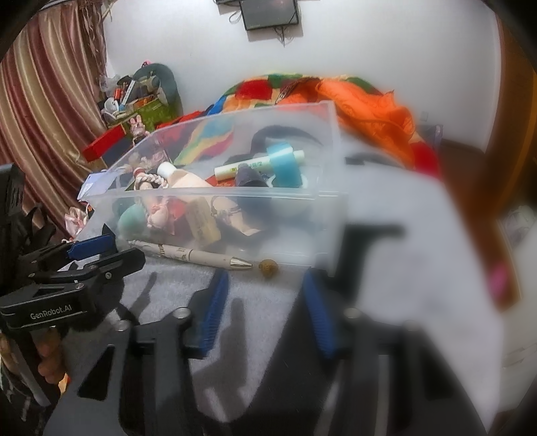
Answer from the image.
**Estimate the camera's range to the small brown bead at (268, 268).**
Somewhere near 14.5 cm.

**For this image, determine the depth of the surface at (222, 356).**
Roughly 11.1 cm.

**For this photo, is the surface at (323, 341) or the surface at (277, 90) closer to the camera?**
That would be the surface at (323, 341).

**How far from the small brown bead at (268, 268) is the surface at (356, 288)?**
I'd say 6.5 cm.

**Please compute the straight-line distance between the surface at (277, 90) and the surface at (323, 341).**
Looks like 86.1 cm.

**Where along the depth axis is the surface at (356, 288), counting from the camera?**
13.1 cm from the camera.

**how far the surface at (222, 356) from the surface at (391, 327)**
~10.0 cm

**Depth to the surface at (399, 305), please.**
Its depth is about 11.2 cm.

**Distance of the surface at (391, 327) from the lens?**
Depth: 6.6 cm.

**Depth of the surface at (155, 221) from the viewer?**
15.1 cm, roughly.

